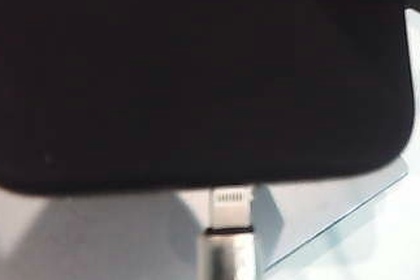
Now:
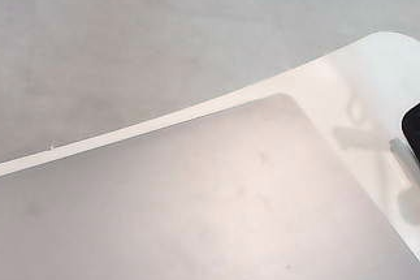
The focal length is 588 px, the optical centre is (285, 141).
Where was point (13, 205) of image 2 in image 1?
out of view
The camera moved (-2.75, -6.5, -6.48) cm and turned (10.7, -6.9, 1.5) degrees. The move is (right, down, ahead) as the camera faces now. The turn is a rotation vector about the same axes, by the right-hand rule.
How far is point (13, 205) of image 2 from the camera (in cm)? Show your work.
In image 1: out of view, so can't triangulate
Depth by eye ≈ 31.0 cm
